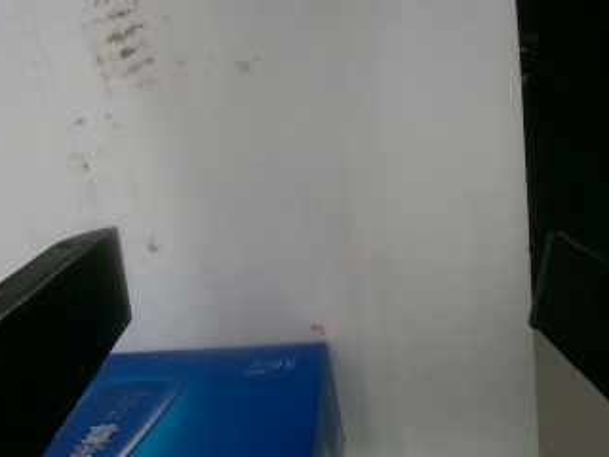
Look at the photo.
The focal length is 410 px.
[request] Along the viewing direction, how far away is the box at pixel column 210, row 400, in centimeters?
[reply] 25.2 cm
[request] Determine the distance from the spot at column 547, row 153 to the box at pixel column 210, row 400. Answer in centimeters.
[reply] 33.7 cm
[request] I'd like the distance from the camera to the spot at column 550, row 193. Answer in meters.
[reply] 0.365 m
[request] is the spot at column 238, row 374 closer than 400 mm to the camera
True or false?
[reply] True
